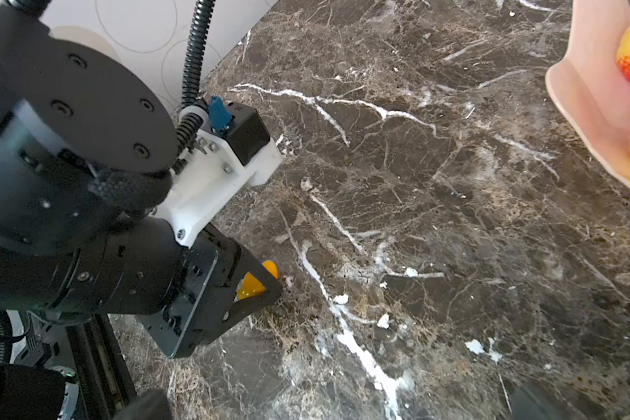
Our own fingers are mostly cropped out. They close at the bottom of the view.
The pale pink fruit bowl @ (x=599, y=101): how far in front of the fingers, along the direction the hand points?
0.177 meters
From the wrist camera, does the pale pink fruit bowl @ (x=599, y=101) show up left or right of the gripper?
right
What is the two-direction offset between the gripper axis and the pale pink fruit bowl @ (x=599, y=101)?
right 0.173 meters and up 0.036 meters
